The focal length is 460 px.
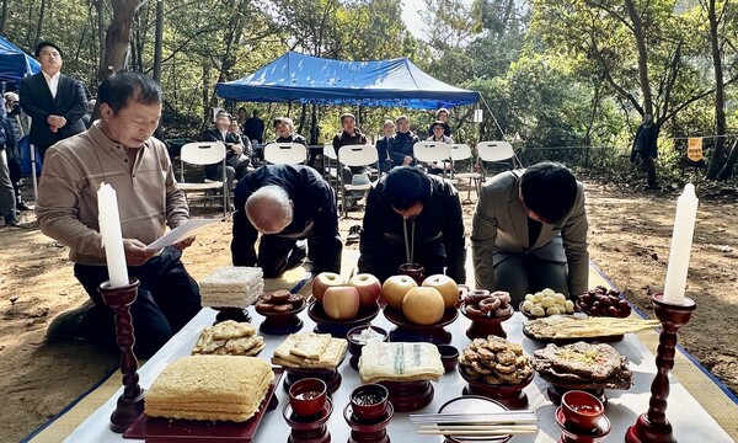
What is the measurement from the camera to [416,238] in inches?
111

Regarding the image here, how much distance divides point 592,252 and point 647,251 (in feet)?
1.94

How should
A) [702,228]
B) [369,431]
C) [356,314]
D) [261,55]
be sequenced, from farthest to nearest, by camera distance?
[261,55], [702,228], [356,314], [369,431]

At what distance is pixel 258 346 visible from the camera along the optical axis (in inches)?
55.2

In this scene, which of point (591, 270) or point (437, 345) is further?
point (591, 270)

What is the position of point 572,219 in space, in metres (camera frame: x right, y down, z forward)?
(1.07, -0.01, 2.43)

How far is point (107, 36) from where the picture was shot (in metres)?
4.95

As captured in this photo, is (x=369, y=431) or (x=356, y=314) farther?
(x=356, y=314)

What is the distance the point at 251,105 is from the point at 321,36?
498cm

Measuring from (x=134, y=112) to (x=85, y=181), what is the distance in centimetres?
41

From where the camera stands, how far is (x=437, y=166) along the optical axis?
26.9 feet

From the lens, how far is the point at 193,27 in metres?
15.1

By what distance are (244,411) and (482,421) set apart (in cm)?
52

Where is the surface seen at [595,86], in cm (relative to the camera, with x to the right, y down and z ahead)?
(614, -364, 1254)

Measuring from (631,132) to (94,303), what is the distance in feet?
46.4

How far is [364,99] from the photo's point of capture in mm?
8305

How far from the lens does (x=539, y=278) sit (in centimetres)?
271

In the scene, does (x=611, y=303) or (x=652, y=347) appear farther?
(x=652, y=347)

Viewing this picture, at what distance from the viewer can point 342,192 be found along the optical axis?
6.83 meters

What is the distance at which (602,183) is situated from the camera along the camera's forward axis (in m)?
11.2

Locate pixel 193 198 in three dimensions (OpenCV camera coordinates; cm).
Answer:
(-319, -41, 845)

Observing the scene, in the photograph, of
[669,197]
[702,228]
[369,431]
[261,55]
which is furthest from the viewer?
[261,55]

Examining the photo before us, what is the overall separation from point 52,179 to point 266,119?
16674 millimetres
